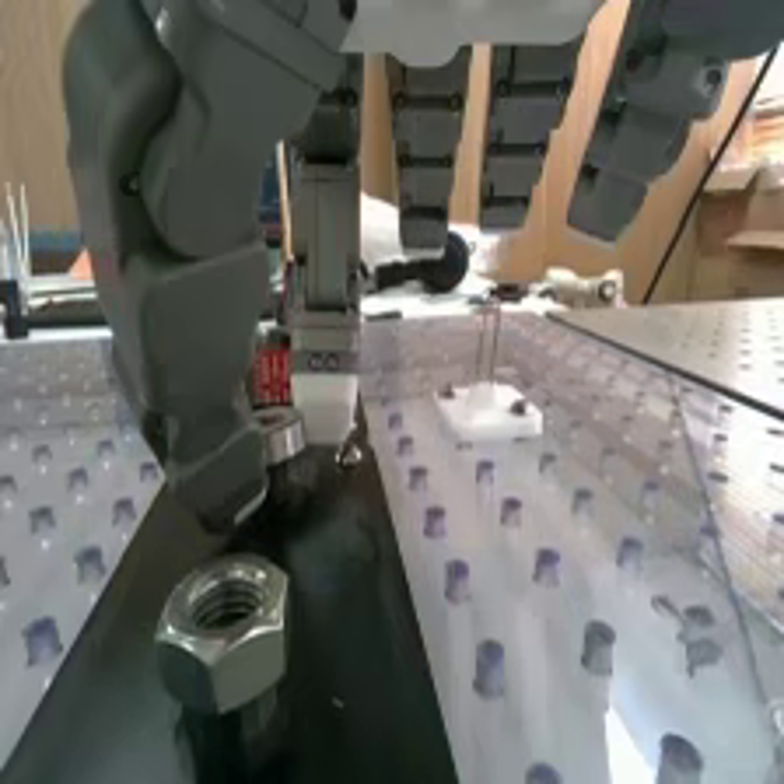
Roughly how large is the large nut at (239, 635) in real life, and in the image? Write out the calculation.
Actual size ≈ 1.8 cm
Opposite edges: (159, 635), (285, 635)
Size in the image = 285 - 159 = 126 px
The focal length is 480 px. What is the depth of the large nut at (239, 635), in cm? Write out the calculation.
Distance from the camera = focal length × actual size / size in the image = 480 × 1.8 / 126 = 6.9 cm
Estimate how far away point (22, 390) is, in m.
0.27
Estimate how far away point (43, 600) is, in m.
0.12
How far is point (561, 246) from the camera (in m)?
2.70
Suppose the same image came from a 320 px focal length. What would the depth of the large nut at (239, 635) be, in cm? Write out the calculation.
Distance from the camera = focal length × actual size / size in the image = 320 × 1.8 / 126 = 4.6 cm
